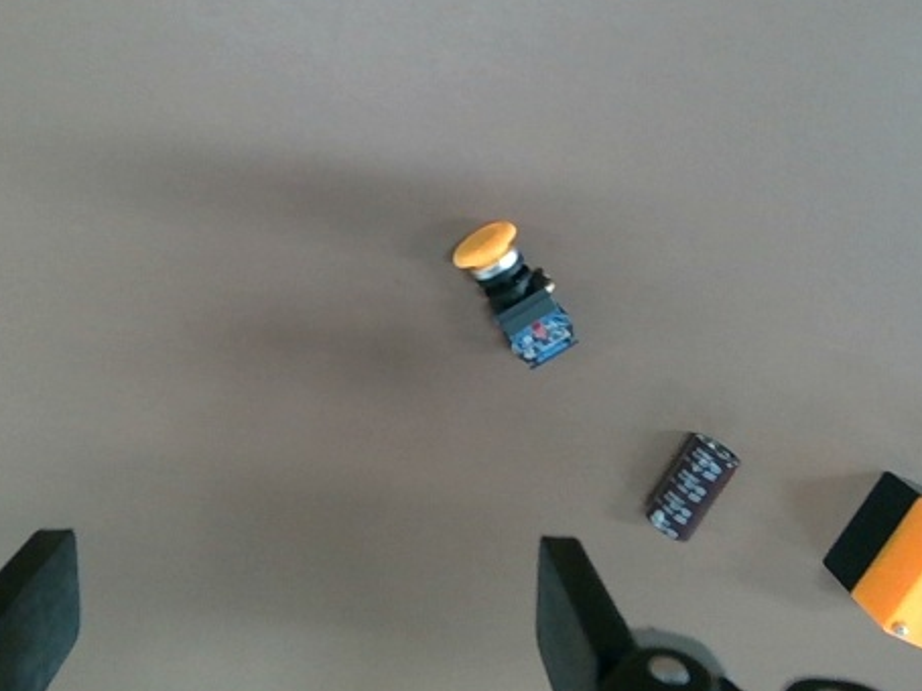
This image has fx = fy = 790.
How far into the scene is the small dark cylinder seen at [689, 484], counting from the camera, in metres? 0.473
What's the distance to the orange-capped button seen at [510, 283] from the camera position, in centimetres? 43.6
